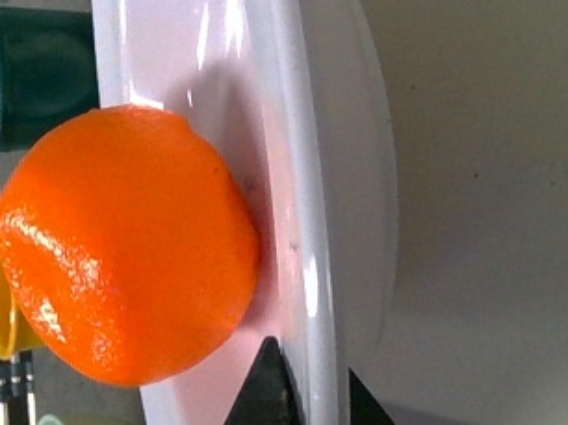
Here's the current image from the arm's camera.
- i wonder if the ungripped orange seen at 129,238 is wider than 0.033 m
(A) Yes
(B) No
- A
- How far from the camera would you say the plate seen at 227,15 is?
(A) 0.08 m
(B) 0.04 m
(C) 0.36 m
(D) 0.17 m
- D
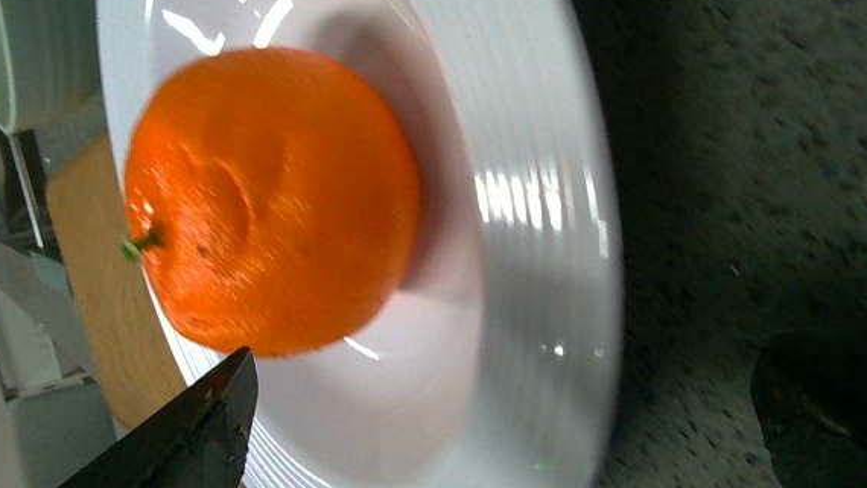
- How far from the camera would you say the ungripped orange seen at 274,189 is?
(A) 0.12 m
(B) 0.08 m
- A
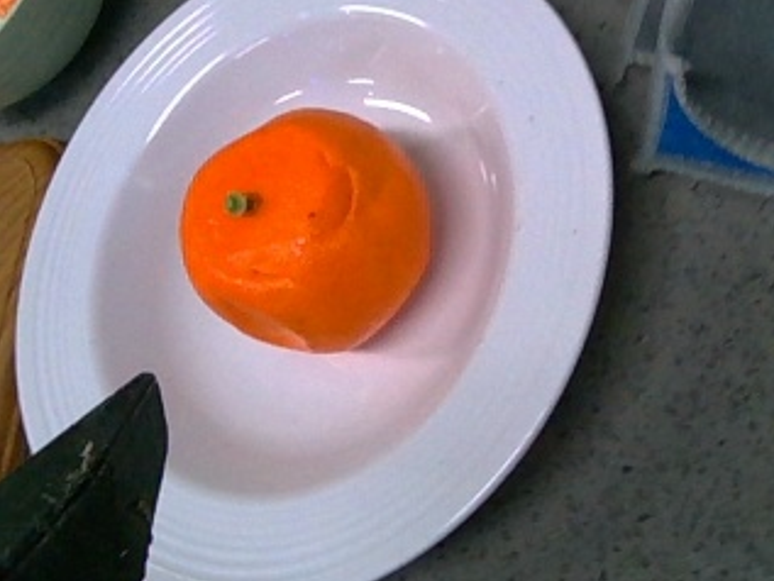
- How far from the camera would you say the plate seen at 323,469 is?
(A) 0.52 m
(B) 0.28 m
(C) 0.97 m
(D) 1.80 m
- B
